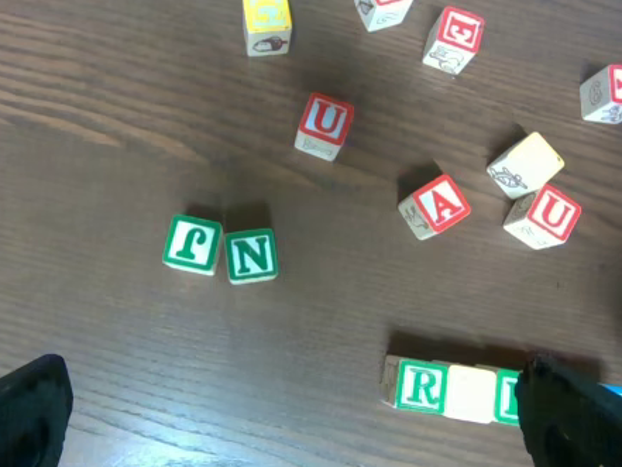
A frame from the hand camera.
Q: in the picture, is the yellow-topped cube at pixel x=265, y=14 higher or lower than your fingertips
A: higher
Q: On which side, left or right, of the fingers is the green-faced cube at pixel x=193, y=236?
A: left
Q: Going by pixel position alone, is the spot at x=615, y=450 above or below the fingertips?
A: below
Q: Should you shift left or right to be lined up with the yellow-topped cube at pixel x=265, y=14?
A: left
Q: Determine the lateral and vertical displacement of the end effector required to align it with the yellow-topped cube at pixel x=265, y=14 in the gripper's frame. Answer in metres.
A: left by 0.015 metres / up by 0.061 metres
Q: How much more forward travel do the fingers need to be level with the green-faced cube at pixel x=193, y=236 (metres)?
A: 0.170 metres
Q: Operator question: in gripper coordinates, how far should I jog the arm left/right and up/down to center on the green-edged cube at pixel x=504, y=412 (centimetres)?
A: right by 12.8 centimetres / down by 14.8 centimetres
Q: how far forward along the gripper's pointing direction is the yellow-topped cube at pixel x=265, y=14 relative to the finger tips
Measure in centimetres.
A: 26.5 centimetres
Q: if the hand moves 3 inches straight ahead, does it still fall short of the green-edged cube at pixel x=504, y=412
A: yep
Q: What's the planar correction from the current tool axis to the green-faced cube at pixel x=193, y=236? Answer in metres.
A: left by 0.056 metres / down by 0.056 metres
